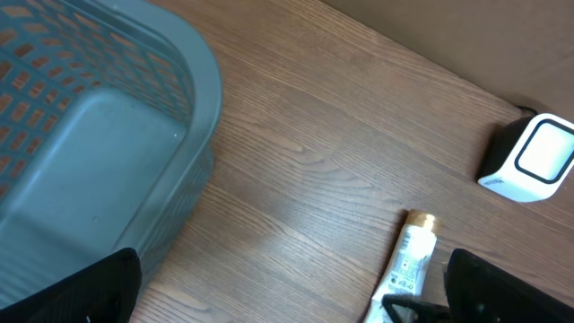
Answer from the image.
The alignment correction needed for the white tube in the gripper's own frame is 171 mm to the right and 258 mm down.
Straight-line range from the fingertips to the blue-grey basket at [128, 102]: 448 mm.
Depth-wise, along the approach, the white tube lies in front of the fingers by 239 mm.
